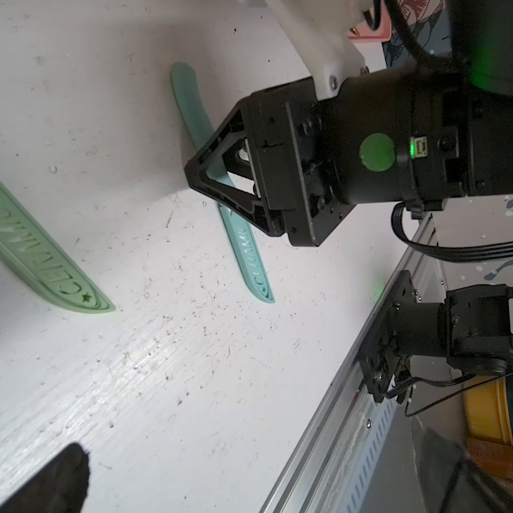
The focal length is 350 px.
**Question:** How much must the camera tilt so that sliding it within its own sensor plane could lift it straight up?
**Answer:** 40 deg

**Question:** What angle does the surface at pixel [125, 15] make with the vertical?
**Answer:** 90 deg

